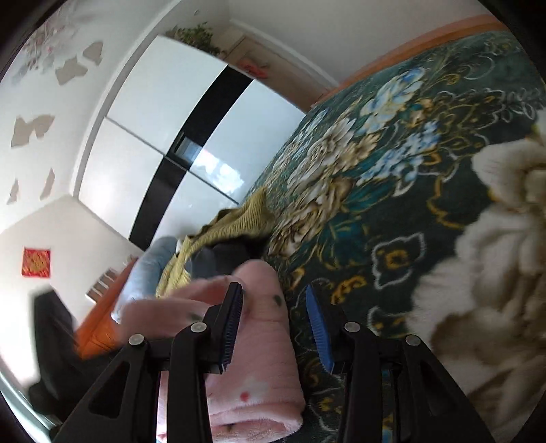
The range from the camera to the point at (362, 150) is 0.30 m.
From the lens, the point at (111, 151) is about 1.61 m away.
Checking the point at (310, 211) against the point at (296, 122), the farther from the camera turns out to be the point at (296, 122).
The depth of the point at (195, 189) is 1.88 m.
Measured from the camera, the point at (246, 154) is 1.78 m away.
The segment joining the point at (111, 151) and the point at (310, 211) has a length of 2.32 m.
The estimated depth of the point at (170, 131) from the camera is 1.63 m.
